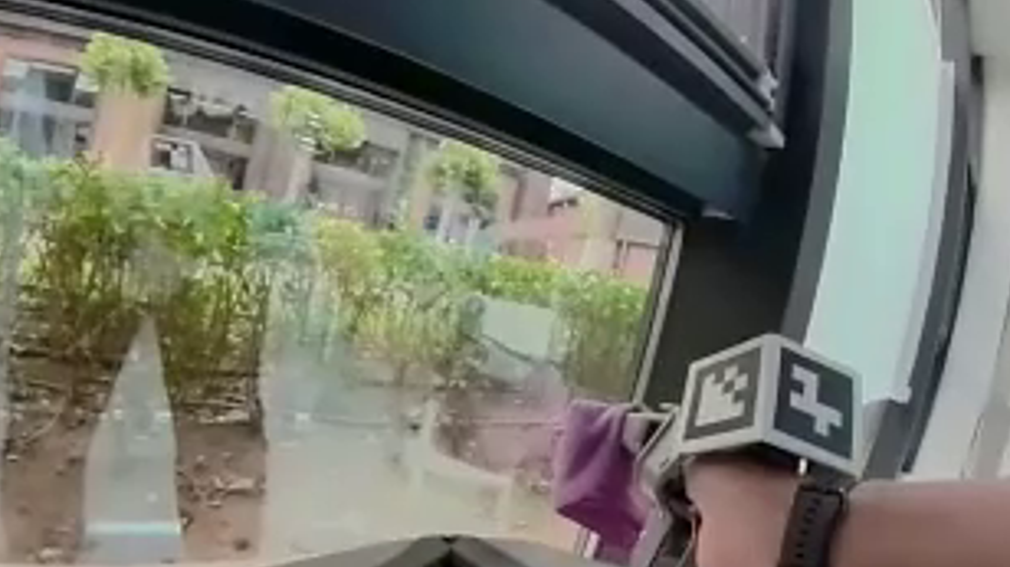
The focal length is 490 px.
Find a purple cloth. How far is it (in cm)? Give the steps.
Position in the image: (591, 467)
Edge pixels: (601, 404), (601, 539)
Apparent span = 539 - 404 = 135 px
Real span ≈ 12.2 cm
Depth = focal length × real span / apparent span = 490 × 12.2 / 135 = 44.3 cm
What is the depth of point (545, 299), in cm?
41.2
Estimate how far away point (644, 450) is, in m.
0.36
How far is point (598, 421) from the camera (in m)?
0.43
